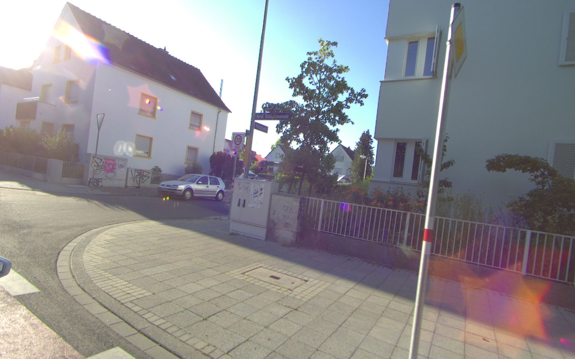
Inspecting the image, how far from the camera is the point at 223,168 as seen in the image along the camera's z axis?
24572 mm

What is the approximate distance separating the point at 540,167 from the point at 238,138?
859 cm

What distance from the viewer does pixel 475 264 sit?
18.5 ft

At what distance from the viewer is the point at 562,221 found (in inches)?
212

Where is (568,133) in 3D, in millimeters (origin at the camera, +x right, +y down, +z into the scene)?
(6379, -1188, 6748)

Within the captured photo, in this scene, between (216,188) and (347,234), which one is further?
(216,188)

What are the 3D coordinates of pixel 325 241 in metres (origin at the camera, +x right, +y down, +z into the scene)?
(0.84, 1.19, 6.74)

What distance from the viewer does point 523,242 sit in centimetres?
582

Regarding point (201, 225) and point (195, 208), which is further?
point (195, 208)

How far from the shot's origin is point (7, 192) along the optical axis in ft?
34.0

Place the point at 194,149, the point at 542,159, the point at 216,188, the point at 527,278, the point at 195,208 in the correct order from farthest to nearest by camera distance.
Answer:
the point at 194,149
the point at 216,188
the point at 195,208
the point at 542,159
the point at 527,278

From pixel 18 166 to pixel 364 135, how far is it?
187ft

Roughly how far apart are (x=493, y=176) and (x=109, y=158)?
1724 cm

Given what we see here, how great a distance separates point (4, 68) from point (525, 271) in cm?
4484

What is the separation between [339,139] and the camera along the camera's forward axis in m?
8.38

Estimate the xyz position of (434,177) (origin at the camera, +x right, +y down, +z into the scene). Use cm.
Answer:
(399, -27, 812)

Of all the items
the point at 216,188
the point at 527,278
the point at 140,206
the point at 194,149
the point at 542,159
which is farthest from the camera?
the point at 194,149

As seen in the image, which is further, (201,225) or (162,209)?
(162,209)

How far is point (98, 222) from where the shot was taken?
7852 millimetres

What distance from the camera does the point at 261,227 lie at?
283 inches

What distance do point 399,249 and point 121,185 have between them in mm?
16007

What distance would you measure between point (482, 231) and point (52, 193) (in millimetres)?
15058

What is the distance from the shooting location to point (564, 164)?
672cm
